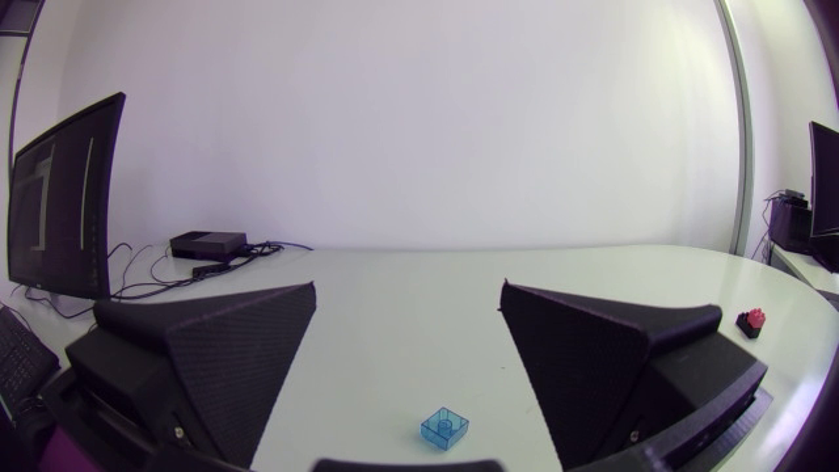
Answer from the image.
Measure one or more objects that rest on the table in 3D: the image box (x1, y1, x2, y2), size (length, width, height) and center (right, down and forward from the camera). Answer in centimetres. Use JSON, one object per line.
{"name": "blue transparent plastic box", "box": [421, 408, 469, 450], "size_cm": [3.3, 3.1, 2.3], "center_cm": [2.5, 18.4, 23.6]}

